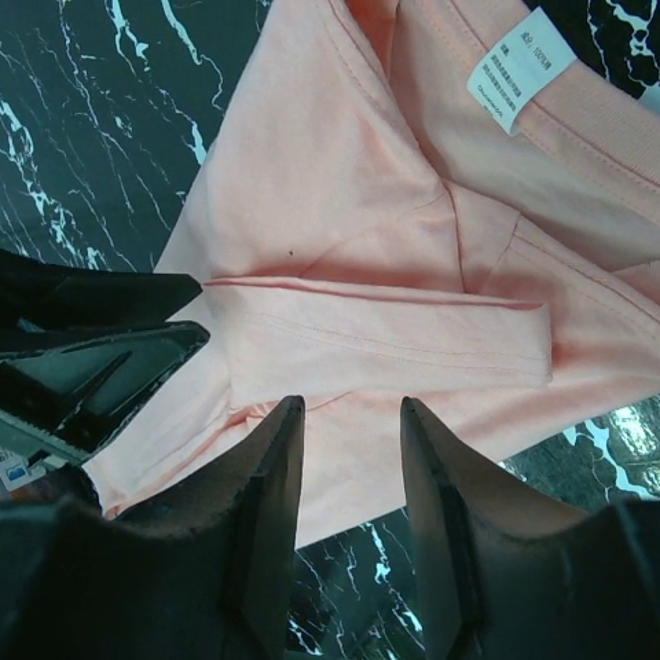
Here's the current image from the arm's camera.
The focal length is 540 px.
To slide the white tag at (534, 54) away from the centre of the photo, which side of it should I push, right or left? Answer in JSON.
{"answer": "left"}
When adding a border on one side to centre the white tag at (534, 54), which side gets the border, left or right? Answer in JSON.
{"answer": "right"}
